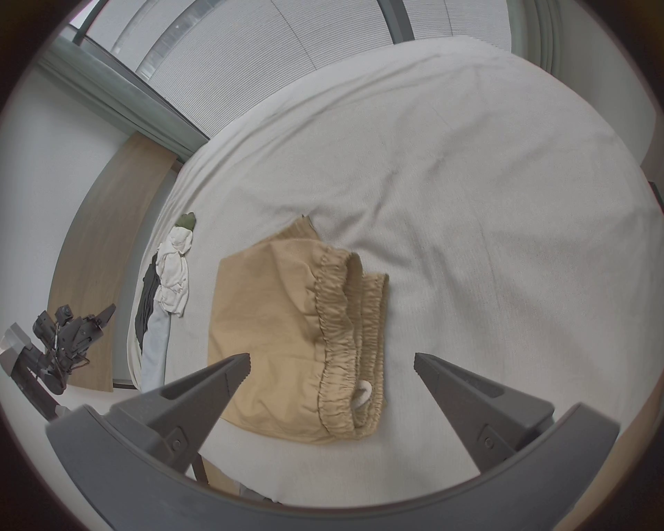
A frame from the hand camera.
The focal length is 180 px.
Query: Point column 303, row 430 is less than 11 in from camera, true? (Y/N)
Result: Y
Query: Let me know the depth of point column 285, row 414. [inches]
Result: 4.8
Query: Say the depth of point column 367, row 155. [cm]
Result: 24.5
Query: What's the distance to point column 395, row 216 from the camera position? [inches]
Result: 7.5
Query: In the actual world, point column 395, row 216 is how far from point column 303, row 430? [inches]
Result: 8.9
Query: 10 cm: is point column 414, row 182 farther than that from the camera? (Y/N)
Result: Y
